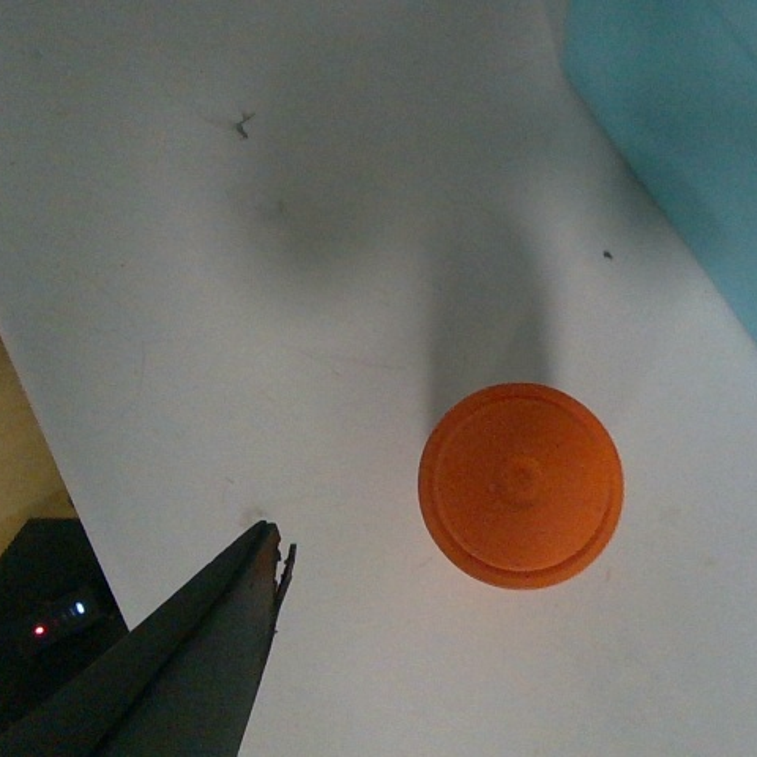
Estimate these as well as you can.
Input: How far left or right should I steer the arm to line up with the orange cylinder at (521, 484)?
Output: Right by 0.5 cm.
Input: How much farther forward along the tool axis is the orange cylinder at (521, 484) than the fingertips?
Output: ~2.9 cm.
